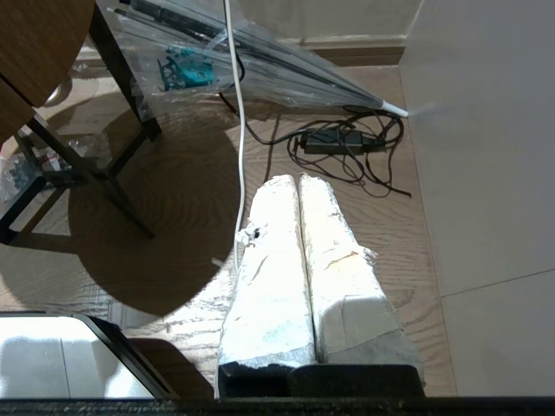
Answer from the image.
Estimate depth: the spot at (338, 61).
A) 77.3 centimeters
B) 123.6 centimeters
A) 77.3 centimeters
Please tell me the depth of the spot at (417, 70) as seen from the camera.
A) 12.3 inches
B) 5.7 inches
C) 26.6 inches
C) 26.6 inches
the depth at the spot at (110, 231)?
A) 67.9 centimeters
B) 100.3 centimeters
A) 67.9 centimeters
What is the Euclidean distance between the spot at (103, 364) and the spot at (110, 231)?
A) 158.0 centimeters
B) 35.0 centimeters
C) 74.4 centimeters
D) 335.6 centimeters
B) 35.0 centimeters
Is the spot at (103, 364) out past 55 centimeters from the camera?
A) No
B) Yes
A) No
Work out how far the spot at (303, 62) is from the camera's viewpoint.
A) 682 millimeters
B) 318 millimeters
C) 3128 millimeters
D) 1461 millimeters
A) 682 millimeters
